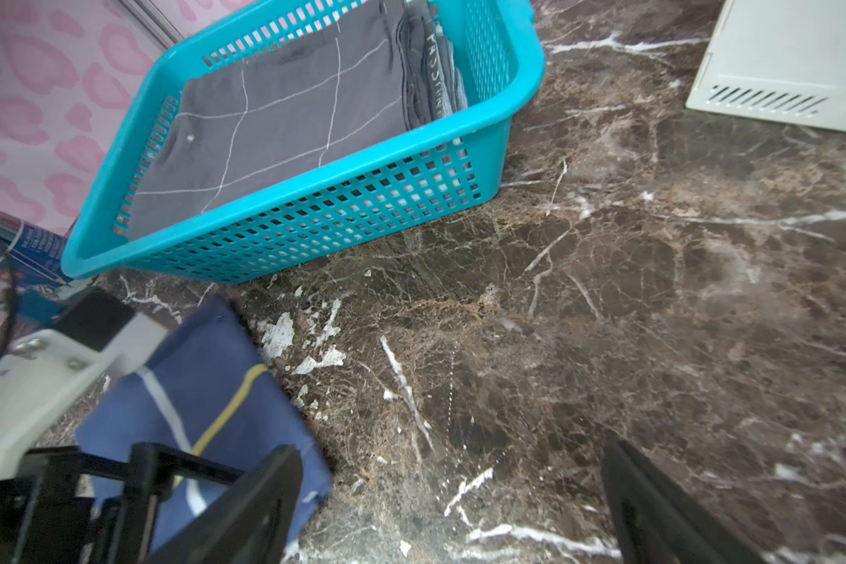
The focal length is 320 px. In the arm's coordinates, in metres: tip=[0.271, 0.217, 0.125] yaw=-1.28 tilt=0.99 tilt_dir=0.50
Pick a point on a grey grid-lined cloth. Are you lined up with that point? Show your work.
Grey grid-lined cloth: at (308, 102)
Where the gripper would land, going straight down: (506, 464)
Error right in the picture ≈ -0.136 m
Error up in the picture ≈ 0.255 m
Picture right, in the arm's axes = (cos(yaw), sin(yaw)) = (cos(-1.28), sin(-1.28)) = (0.287, -0.958)
Picture up, in the arm's axes = (-sin(yaw), cos(yaw)) = (0.958, 0.287)
Move = error right × picture right + error up × picture up = -0.136 × (0.287, -0.958) + 0.255 × (0.958, 0.287) = (0.205, 0.203) m
Goal = tip + move = (0.271, 0.217) + (0.205, 0.203) = (0.476, 0.420) m
Distance to move = √(0.205² + 0.203²) = 0.289 m
Lined up (within 0.02 m)? 0.289 ≥ 0.02, so no
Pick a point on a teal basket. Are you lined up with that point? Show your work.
Teal basket: at (430, 173)
Where the gripper would land, going straight down: (506, 464)
Error right in the picture ≈ -0.026 m
Error up in the picture ≈ 0.157 m
Picture right, in the arm's axes = (cos(yaw), sin(yaw)) = (cos(-1.28), sin(-1.28)) = (0.287, -0.958)
Picture up, in the arm's axes = (-sin(yaw), cos(yaw)) = (0.958, 0.287)
Move = error right × picture right + error up × picture up = -0.026 × (0.287, -0.958) + 0.157 × (0.958, 0.287) = (0.143, 0.070) m
Goal = tip + move = (0.271, 0.217) + (0.143, 0.070) = (0.414, 0.287) m
Distance to move = √(0.143² + 0.070²) = 0.159 m
Lined up (within 0.02 m)? 0.159 ≥ 0.02, so no
